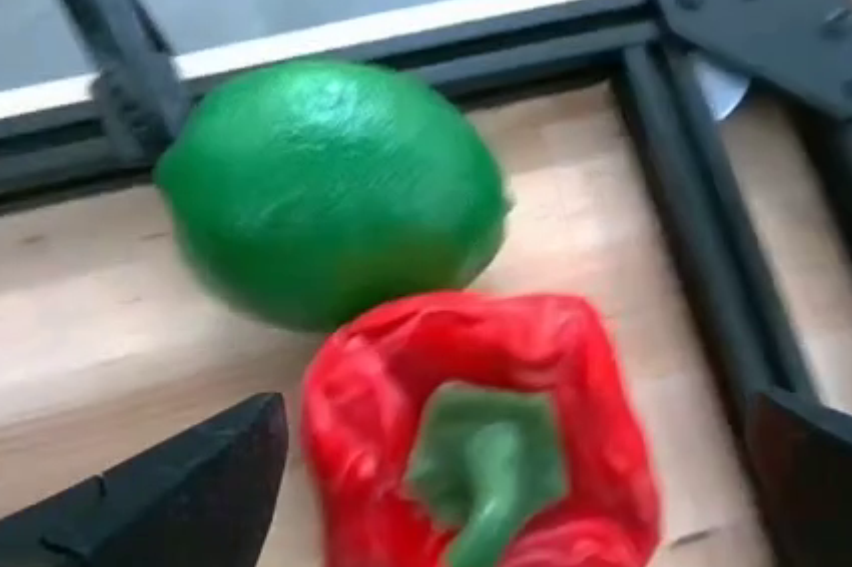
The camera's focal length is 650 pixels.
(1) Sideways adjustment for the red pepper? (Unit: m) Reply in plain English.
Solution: Probably 0.008 m left.
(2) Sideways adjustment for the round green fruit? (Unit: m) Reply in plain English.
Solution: Probably 0.041 m left.
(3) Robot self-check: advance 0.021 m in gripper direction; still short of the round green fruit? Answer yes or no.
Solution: yes
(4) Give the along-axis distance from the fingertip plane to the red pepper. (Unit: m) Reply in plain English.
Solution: It's 0.008 m.
